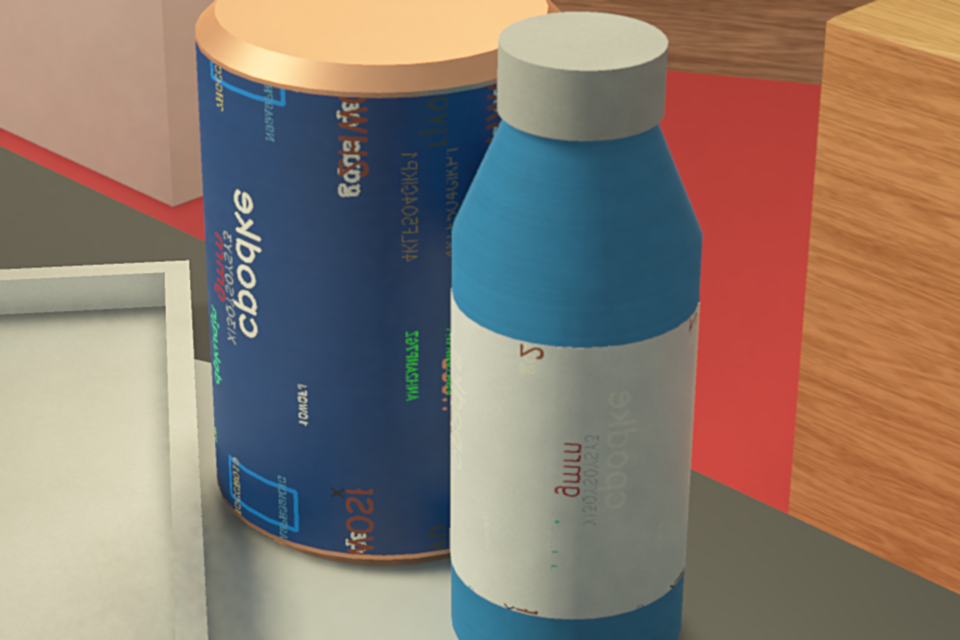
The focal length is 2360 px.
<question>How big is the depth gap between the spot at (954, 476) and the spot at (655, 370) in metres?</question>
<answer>Approx. 1.485m.</answer>
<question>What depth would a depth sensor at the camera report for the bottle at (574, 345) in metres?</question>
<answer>Approx. 0.419m.</answer>
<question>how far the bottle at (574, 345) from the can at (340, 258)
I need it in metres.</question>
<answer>Approx. 0.058m.</answer>
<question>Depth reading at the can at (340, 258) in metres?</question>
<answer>Approx. 0.454m.</answer>
